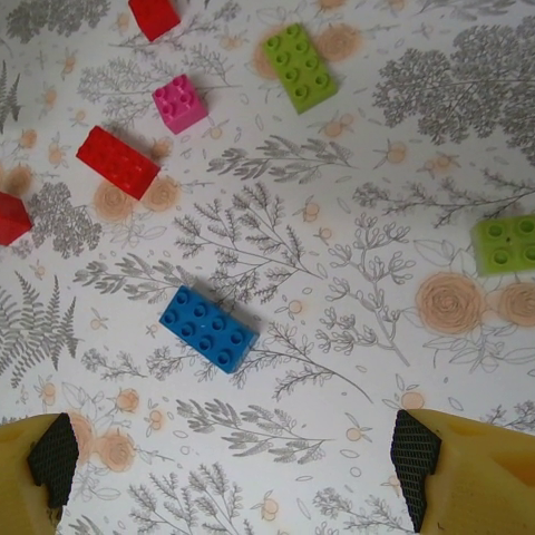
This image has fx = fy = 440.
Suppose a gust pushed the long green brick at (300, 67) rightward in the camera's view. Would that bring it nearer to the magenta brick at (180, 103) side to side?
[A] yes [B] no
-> [B]
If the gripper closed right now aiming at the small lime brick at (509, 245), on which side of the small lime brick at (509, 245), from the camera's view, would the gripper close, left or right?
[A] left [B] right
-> [A]
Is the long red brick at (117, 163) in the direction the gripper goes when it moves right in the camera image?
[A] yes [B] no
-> [B]
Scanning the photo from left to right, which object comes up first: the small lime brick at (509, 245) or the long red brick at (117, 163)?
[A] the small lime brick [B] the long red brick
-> [B]
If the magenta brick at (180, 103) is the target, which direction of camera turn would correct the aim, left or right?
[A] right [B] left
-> [B]
